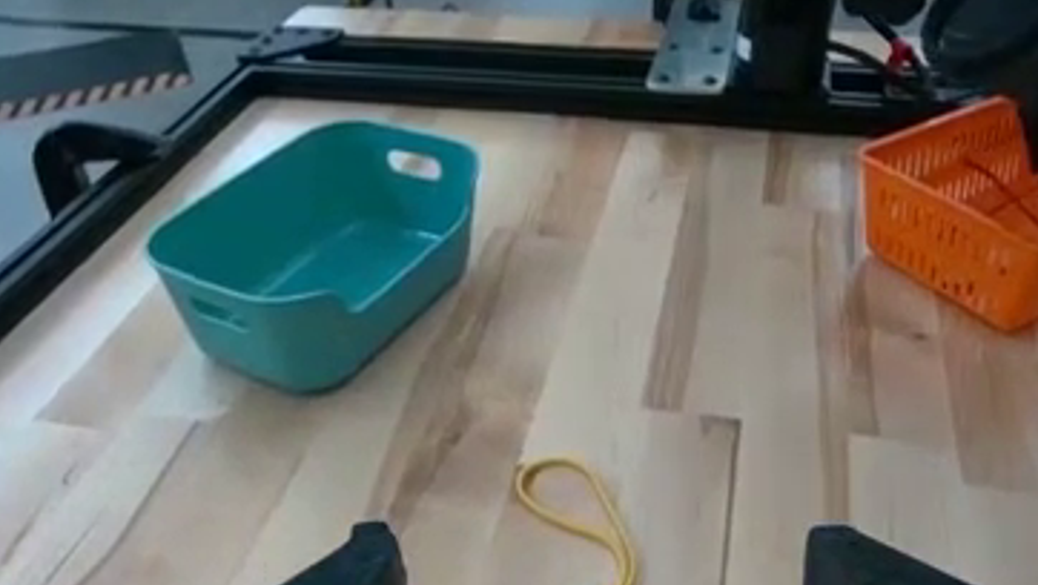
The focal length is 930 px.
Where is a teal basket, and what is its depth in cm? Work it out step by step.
Location: (308, 259)
Opposite edges: (196, 338), (475, 162)
Apparent size = √((475 − 196)² + (338 − 162)²) = 330 px
Actual size ≈ 16.3 cm
Distance from the camera = focal length × actual size ÷ apparent size = 930 × 16.3 ÷ 330 = 45.9 cm
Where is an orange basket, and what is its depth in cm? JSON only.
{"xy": [1016, 239], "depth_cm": 39.9}
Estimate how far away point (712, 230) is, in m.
0.51
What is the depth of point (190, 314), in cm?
40.8
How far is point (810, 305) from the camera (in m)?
0.46
